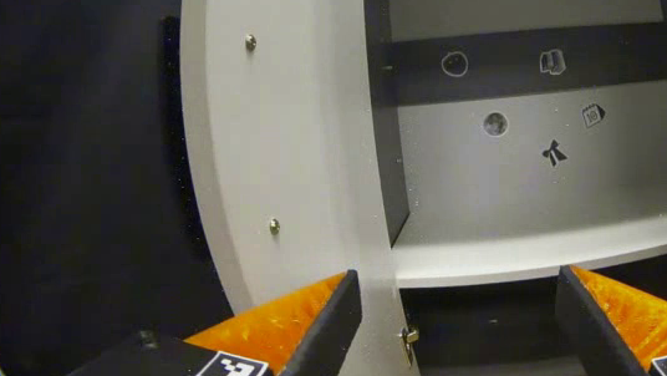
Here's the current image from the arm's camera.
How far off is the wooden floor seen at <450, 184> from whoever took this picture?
not in view
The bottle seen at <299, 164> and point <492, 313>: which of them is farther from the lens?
can't see any bottle
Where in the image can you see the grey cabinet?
<520, 20>
